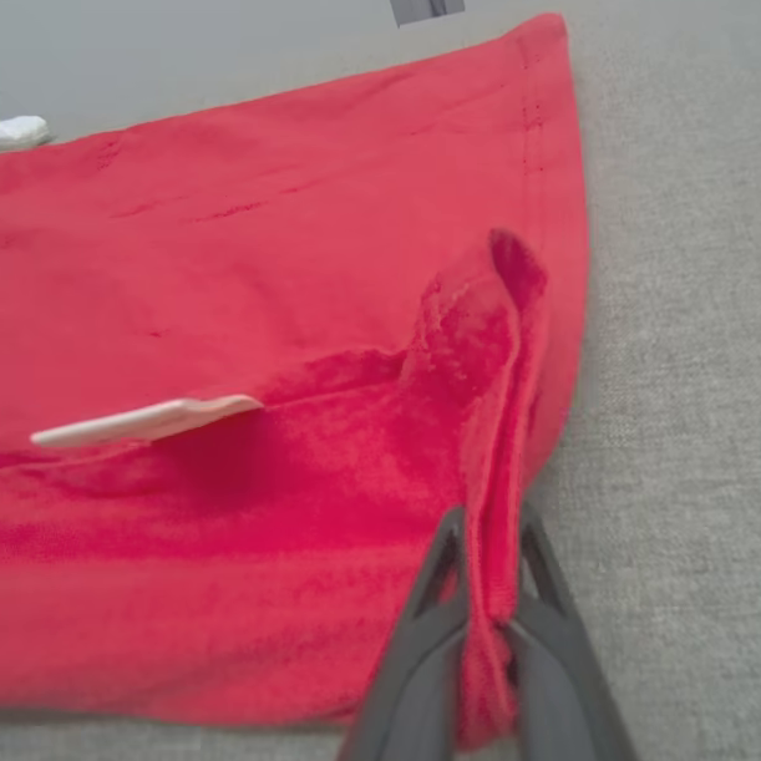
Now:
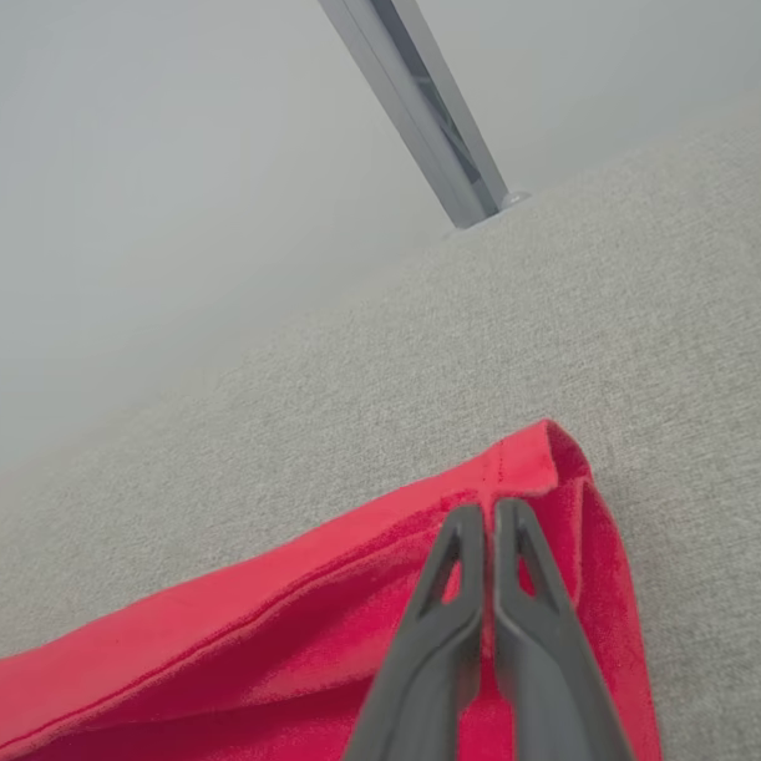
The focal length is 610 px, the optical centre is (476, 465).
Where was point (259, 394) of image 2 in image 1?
[174, 113]
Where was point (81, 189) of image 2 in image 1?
out of view
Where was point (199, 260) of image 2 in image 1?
[105, 26]
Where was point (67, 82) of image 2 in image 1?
out of view
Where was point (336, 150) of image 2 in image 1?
out of view
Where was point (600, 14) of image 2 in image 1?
out of view
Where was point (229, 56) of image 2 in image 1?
out of view
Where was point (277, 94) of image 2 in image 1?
out of view
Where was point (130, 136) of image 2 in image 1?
out of view
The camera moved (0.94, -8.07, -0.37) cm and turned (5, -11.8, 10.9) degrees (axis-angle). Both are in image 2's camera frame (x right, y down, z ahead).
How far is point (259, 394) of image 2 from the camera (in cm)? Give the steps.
In image 1: (174, 113)
Lens distortion: small
Corrected for the turn = (174, 113) rotated by (-5, 11.8, -10.9) degrees = (278, 249)
Parallax in y = 249 - 394 = -145 px
Pixels from centre = 249 - 465 = -216 px
Depth = (focal length * move down - pixels from centre * move ahead) / parallax = (610 * (-8.07) - (-216) * (-0.37)) / (-145) = (-4922.7 - 79.92) / (-145) = -5002.62 / (-145) = 34.5 cm
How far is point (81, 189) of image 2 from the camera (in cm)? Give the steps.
In image 1: out of view, so can't triangulate
Depth by eye ~ 63.4 cm
